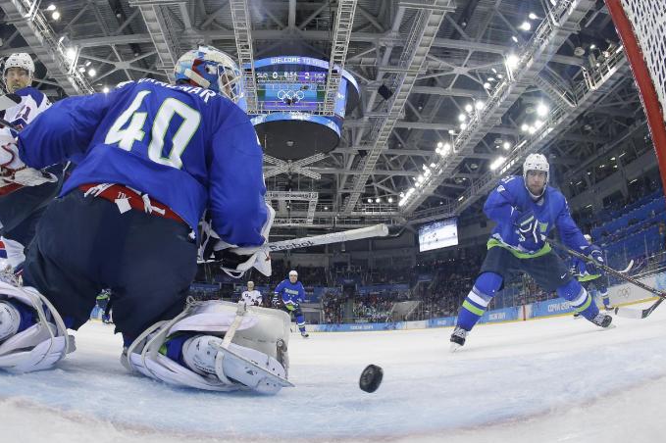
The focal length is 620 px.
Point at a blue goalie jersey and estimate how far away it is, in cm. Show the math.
Position in the image: (160, 152)
Edges: (40, 117), (264, 185)
Apparent size = √((264 − 40)² + (185 − 117)²) = 234 px
Physical size ≈ 77.1 cm
Depth = focal length × physical size ÷ apparent size = 620 × 77.1 ÷ 234 = 204.3 cm
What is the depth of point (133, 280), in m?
1.907
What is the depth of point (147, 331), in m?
1.893
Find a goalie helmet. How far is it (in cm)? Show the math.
Position in the image: (211, 73)
Edges: (179, 58), (242, 87)
Apparent size = √((242 − 179)² + (87 − 58)²) = 69 px
Physical size ≈ 26.8 cm
Depth = focal length × physical size ÷ apparent size = 620 × 26.8 ÷ 69 = 240.8 cm
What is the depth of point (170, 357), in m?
1.896
